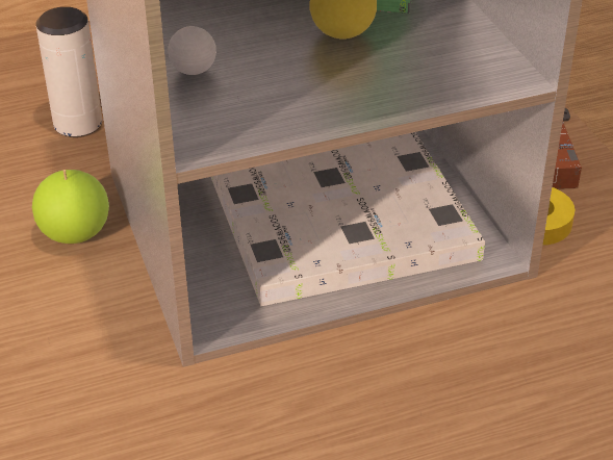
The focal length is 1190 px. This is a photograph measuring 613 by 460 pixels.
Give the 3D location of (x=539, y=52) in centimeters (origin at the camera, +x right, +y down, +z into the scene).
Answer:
(19.0, -14.5, 98.0)

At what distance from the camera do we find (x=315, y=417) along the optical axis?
0.975 meters

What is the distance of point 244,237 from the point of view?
3.590 ft

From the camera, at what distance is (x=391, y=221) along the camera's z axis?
111.1 centimetres

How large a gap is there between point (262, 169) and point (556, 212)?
0.938 feet

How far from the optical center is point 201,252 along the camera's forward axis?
3.663 feet

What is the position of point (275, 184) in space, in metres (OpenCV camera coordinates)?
(-0.030, -0.044, 1.154)

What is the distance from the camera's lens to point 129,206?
113.3 cm

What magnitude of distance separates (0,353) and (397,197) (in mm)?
394

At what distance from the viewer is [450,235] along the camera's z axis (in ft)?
3.592

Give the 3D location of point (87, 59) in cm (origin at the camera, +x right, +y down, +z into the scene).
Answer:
(-22.6, -17.6, 122.4)

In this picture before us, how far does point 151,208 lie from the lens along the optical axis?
986mm

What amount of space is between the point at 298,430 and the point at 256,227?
8.67 inches

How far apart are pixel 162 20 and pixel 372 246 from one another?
0.276m

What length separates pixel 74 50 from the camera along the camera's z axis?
1204 mm

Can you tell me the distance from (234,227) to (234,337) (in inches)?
5.07

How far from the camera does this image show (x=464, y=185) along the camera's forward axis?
1.191 m
